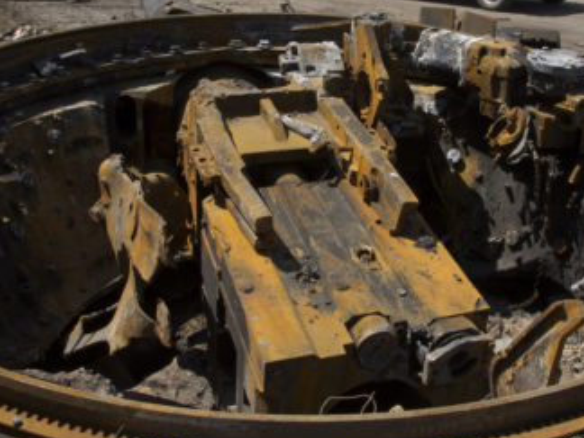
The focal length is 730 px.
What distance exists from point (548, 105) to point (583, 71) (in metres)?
0.32

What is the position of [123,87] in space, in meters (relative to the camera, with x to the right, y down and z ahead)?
(-1.23, -0.98, 5.58)

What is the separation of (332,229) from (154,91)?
2330 millimetres

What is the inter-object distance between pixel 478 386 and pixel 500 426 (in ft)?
4.18

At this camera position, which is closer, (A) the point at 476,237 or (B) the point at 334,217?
(B) the point at 334,217

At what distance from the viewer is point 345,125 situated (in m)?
4.21

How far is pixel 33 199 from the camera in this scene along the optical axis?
5045mm

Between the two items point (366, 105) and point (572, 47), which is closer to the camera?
point (366, 105)

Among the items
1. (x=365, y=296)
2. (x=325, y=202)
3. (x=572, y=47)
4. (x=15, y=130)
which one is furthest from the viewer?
(x=572, y=47)

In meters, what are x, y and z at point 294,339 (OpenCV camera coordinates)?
(0.02, 0.47, 2.91)

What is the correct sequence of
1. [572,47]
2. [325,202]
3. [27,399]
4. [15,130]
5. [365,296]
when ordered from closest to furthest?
[27,399] → [365,296] → [325,202] → [15,130] → [572,47]

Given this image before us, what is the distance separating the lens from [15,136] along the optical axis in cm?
493

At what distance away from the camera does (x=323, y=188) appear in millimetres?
4027

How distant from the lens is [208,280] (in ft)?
12.9

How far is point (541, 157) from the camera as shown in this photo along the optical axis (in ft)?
15.1

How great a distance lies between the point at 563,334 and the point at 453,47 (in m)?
2.65

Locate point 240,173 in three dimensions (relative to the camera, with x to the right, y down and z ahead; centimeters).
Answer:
(-25, -23, 373)

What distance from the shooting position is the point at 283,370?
2.82m

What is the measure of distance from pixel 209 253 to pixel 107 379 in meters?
1.08

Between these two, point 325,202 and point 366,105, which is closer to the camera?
point 325,202

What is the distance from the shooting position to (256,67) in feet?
19.3

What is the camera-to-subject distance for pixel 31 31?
5802 mm

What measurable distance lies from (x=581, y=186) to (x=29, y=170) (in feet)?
11.8
